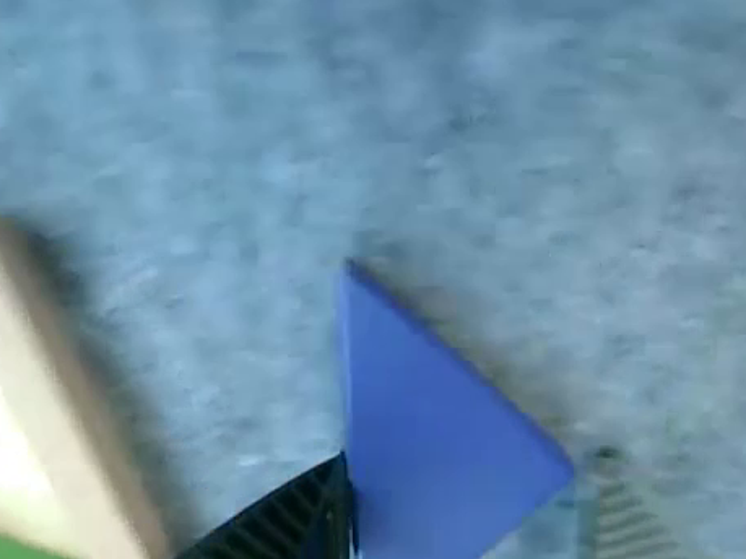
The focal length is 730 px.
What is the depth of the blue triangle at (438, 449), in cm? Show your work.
Real size ≈ 3.2 cm
Opposite edges: (346, 456), (554, 442)
Size in pixels = √((554 - 346)² + (456 - 442)²) = 208 px
Depth = focal length × real size / size in pixels = 730 × 3.2 / 208 = 11.2 cm
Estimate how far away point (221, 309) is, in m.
0.11
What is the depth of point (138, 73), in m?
0.10
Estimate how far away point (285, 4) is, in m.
0.09
